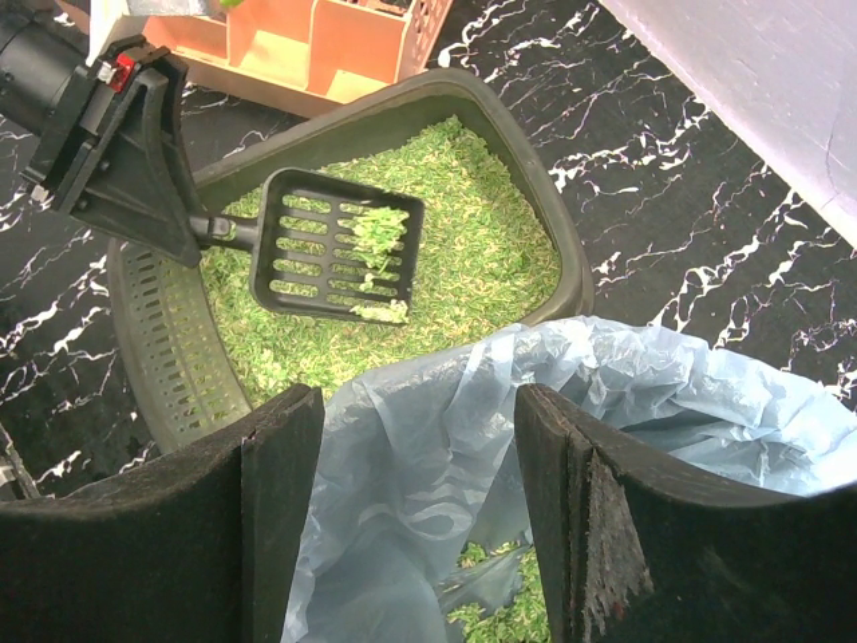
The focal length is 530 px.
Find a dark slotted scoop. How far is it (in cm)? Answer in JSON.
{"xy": [308, 271], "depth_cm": 38.4}
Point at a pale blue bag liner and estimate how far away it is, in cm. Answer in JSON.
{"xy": [418, 445], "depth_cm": 19.4}
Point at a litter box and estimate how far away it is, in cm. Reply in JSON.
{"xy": [189, 391], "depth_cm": 38.2}
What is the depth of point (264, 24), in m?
0.502
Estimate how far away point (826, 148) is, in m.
0.463
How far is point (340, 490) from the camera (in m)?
0.186
